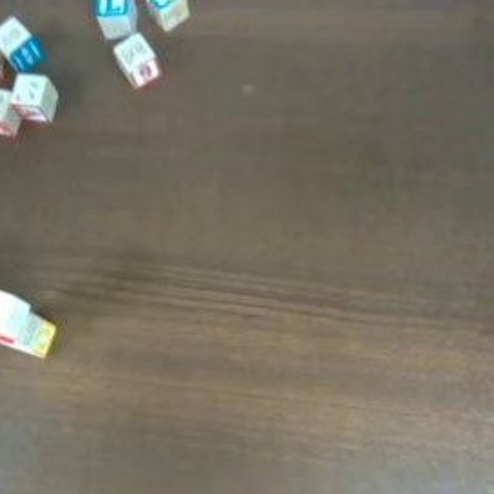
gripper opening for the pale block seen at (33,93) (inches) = 1.6
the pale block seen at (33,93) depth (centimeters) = 54.1
